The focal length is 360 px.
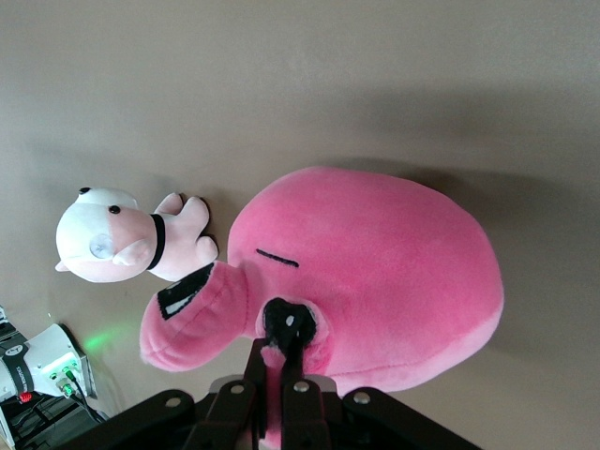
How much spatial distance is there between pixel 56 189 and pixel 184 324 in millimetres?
780

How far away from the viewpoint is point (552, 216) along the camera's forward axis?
0.268 metres

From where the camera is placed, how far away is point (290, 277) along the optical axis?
0.658 feet

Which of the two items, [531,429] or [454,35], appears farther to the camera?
[531,429]

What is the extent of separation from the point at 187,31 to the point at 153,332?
380mm

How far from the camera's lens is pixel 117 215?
1.318ft

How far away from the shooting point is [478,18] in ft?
0.846

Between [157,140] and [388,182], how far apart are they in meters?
0.385

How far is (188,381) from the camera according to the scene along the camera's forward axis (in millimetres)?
685

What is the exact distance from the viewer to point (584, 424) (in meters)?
0.299

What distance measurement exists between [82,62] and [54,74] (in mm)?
106

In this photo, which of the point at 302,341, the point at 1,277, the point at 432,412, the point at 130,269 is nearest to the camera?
the point at 302,341

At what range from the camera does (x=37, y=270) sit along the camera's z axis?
1038 mm

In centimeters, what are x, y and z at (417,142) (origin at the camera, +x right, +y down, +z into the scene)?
(9.8, -7.1, 30.9)

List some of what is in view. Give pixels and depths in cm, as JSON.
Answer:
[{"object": "toy", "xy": [375, 272], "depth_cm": 19.6}]

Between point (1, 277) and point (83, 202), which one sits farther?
point (1, 277)

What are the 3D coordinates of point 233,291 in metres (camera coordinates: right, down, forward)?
(-0.037, 0.035, 0.197)

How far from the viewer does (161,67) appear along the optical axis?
47.0 centimetres
